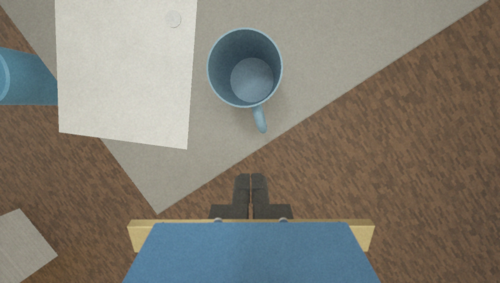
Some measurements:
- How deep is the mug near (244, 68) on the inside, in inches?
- 3.7 in
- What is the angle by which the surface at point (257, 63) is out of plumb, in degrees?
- 90°
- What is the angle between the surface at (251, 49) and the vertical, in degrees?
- 4°
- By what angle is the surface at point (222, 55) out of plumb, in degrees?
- 2°
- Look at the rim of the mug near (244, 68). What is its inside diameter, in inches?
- 2.8 in
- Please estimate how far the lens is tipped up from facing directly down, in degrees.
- 10°
